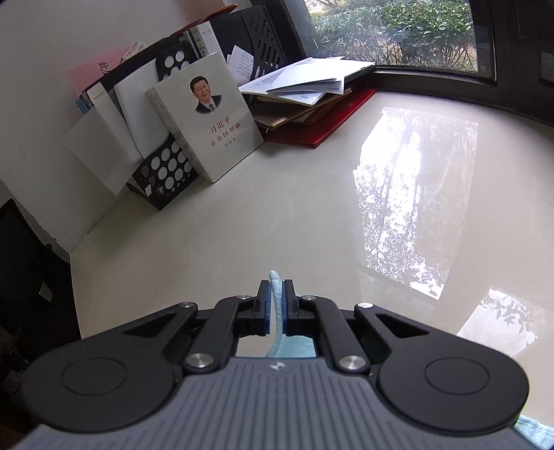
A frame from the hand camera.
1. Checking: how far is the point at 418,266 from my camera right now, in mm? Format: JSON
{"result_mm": 246}
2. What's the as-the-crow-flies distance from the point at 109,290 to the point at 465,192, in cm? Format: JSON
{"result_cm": 61.0}
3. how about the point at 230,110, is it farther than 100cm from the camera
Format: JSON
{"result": false}
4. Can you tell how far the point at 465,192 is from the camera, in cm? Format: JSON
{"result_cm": 27.9}
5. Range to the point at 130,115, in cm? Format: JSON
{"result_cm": 40.3}
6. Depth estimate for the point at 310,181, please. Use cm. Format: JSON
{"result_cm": 40.9}
